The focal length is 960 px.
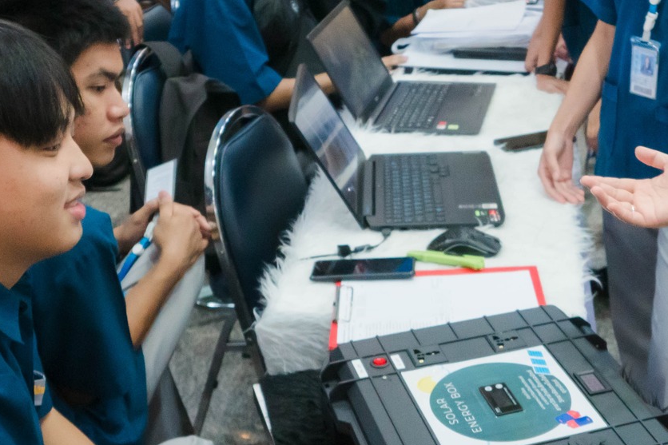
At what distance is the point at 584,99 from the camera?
1.89 meters

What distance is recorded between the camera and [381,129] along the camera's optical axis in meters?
2.22

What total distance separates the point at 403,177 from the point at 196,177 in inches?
23.9

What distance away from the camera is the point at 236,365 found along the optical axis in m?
2.64

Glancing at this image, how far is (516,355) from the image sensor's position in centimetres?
116

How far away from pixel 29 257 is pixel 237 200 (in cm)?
71

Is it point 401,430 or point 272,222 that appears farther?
point 272,222

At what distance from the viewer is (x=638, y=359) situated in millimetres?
2087

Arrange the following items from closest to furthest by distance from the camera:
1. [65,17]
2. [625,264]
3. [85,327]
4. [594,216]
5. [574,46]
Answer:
1. [85,327]
2. [65,17]
3. [625,264]
4. [574,46]
5. [594,216]

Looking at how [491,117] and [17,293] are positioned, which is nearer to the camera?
[17,293]

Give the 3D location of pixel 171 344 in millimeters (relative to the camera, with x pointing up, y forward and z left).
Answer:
(-201, 1686, 270)

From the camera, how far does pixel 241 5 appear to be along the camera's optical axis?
7.79 ft

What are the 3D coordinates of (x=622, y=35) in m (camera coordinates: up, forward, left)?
(0.36, 1.79, -0.56)

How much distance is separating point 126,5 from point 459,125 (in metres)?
1.09

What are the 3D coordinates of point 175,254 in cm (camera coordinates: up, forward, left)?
(-5, 160, 25)

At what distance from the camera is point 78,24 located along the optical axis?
1635 mm

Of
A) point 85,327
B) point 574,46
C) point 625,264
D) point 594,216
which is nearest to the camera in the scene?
point 85,327

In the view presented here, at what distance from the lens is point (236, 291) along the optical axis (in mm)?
1596

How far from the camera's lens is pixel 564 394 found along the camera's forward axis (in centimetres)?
108

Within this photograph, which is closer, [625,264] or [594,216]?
[625,264]

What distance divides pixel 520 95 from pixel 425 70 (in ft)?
1.24

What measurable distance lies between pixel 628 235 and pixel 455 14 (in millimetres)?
1235

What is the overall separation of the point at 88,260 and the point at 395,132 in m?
1.02
